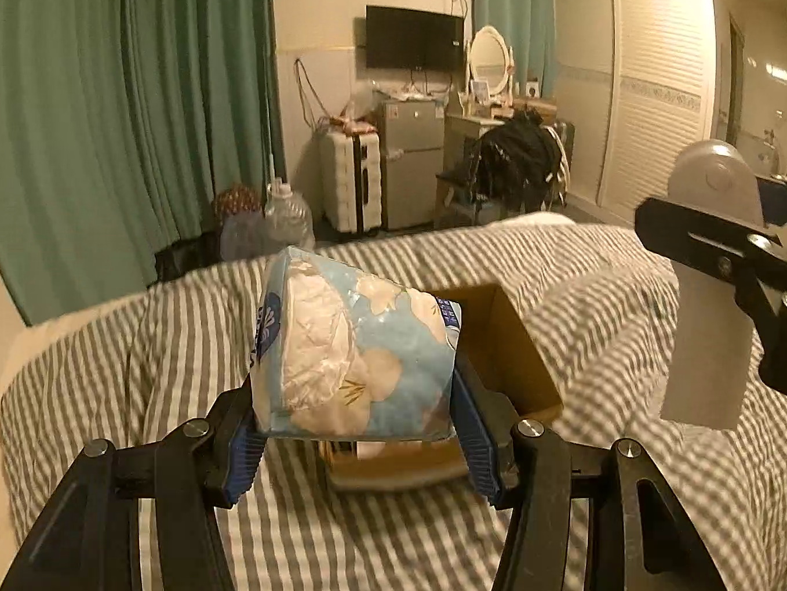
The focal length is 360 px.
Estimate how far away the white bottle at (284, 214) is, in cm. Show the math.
True size ≈ 22.9 cm
Opposite edges: (265, 217), (310, 212)
Size in pixels = sqrt((310 - 265)^2 + (217 - 212)^2) = 45 px
Depth = focal length * true size / size in pixels = 360 * 22.9 / 45 = 183.2 cm
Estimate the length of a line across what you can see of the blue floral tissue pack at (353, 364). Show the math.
True size ≈ 4.1 cm
Opposite edges: (347, 439), (362, 272)
Size in pixels = sqrt((362 - 347)^2 + (439 - 272)^2) = 168 px
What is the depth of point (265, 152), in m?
2.201
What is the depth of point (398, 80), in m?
2.140
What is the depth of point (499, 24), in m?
2.102
